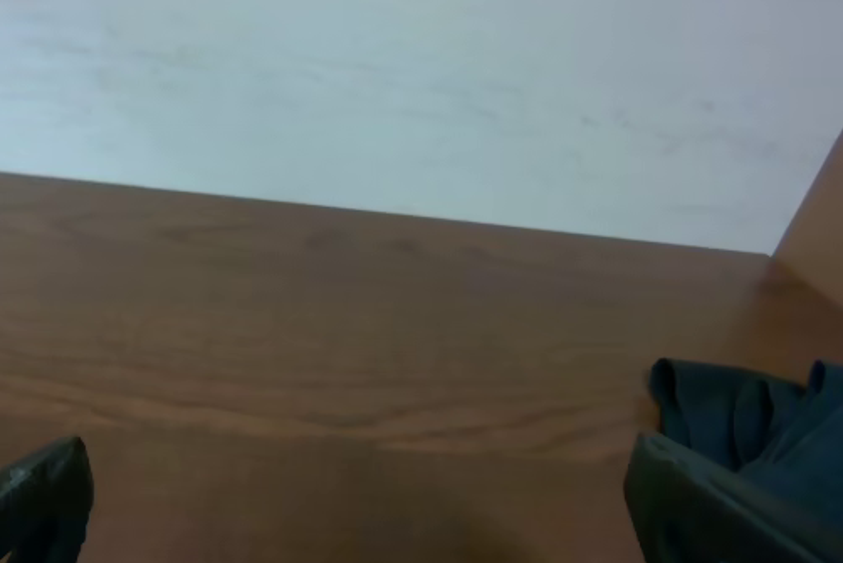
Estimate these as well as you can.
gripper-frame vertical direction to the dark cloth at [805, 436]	down
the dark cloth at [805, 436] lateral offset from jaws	26cm to the right
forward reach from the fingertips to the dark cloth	18cm
